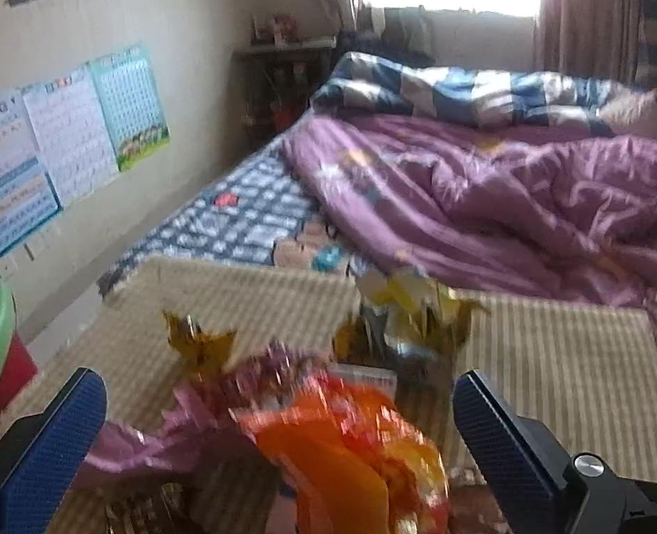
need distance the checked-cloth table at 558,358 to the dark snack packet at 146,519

31.6cm

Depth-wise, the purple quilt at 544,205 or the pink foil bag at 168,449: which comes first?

the pink foil bag

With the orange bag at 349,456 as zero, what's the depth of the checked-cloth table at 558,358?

15.9cm

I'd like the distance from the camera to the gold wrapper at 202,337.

32.0cm

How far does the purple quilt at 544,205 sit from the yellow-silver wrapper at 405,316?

83.2cm

